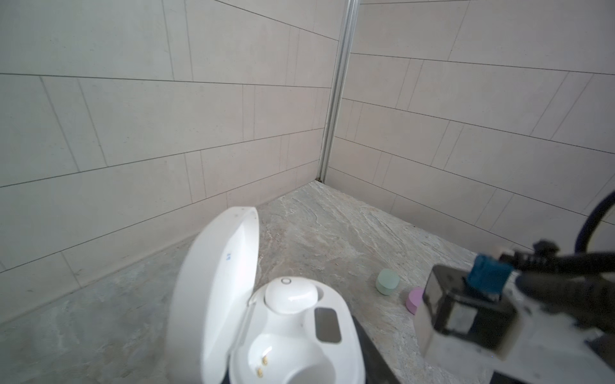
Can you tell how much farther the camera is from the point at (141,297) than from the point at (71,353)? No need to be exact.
roughly 8 cm
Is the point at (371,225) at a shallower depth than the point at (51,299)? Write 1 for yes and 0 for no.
0
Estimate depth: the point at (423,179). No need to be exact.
roughly 71 cm
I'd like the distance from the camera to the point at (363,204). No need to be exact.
roughly 78 cm
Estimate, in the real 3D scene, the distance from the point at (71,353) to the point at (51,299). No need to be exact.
roughly 16 cm
